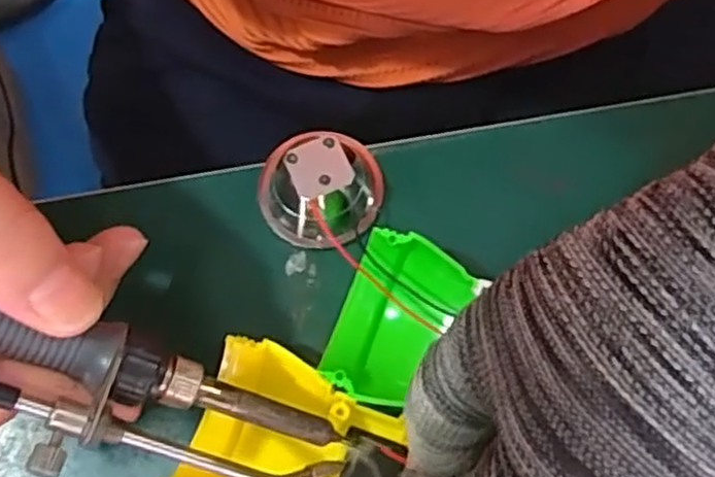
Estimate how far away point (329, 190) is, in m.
0.245
